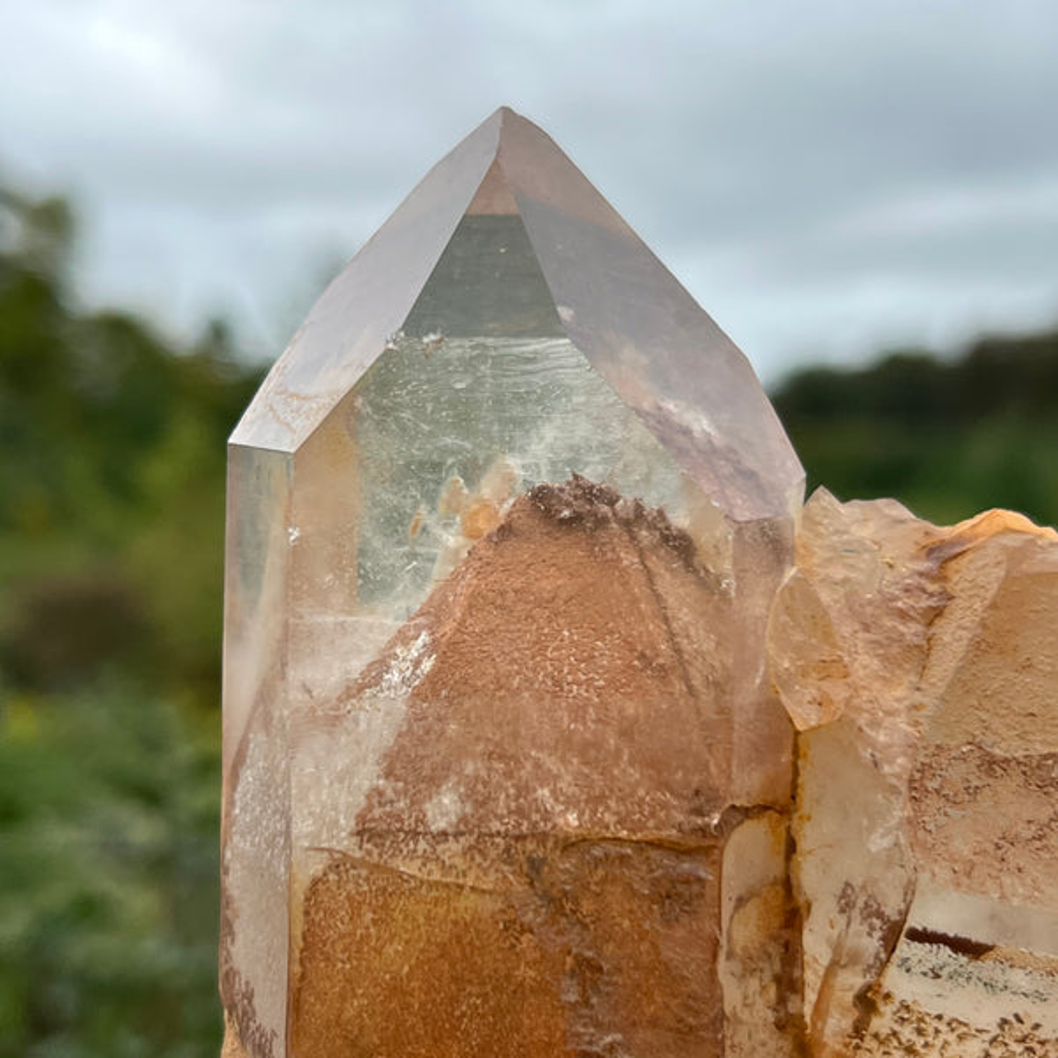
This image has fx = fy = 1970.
(1) depth of the spot at (953, 831)
[A] 20.4 cm [B] 12.1 cm
Solution: [B]
(2) Give the depth of the clear quartz crystal at pixel (505, 646) relative to the camera.
[A] 12.0 cm [B] 22.1 cm
Solution: [A]
(3) Q: distance between the clear quartz crystal at pixel (505, 646) and the spot at (531, 891)?
[A] 5.0 cm [B] 1.5 cm [C] 2.7 cm
Solution: [B]
